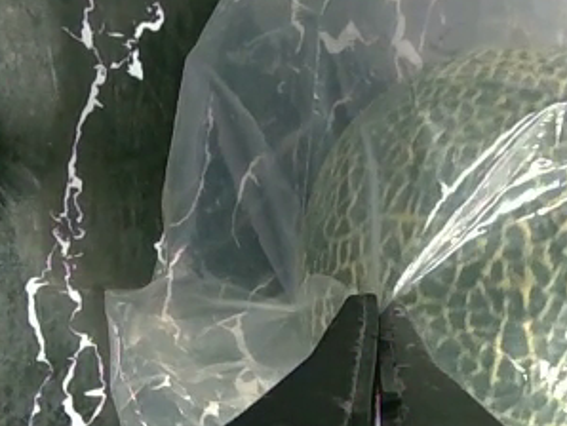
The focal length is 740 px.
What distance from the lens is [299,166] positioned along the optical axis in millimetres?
217

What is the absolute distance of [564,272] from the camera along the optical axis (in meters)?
0.136

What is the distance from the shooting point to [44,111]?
17.0cm

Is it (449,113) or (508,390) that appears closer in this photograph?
(508,390)

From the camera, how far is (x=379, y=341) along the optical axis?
4.57 inches

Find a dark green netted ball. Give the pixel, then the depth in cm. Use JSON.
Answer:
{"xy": [539, 263], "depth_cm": 13.7}

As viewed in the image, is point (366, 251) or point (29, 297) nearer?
point (366, 251)

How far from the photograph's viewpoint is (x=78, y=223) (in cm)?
18.3

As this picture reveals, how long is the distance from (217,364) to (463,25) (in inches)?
5.18

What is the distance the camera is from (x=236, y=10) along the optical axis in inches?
7.66

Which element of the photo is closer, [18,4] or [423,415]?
[423,415]

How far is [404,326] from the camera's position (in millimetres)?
123

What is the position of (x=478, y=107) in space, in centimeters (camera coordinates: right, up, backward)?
(4.2, 2.3, -15.6)

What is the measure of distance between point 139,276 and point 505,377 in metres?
0.102

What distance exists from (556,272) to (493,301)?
0.013 m

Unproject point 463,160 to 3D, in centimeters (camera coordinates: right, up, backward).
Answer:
(3.7, 1.1, -14.9)

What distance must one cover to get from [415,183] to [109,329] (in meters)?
0.092

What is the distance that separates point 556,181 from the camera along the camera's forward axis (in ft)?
0.470
